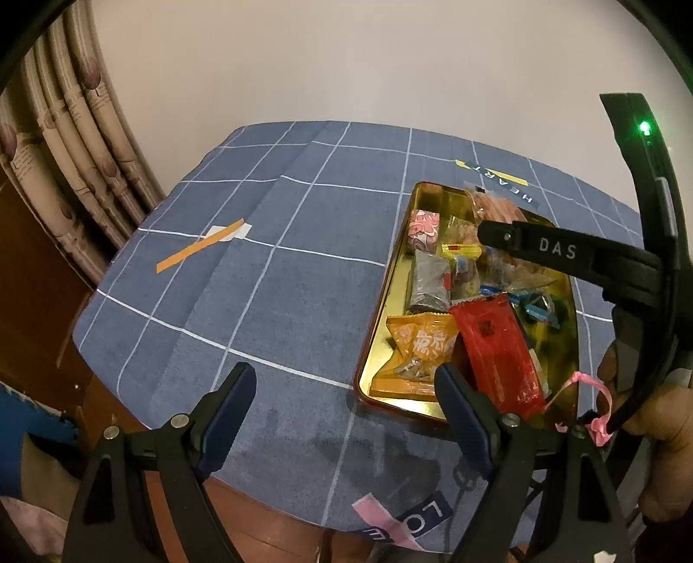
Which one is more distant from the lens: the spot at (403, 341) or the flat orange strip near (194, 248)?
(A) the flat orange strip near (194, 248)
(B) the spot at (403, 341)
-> A
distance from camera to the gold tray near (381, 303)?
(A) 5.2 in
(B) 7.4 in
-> B
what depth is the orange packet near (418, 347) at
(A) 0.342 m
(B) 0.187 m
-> B
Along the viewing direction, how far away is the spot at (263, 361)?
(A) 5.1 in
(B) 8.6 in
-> B
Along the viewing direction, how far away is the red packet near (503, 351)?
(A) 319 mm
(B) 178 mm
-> B
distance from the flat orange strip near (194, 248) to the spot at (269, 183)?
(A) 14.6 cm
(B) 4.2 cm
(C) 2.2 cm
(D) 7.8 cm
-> A
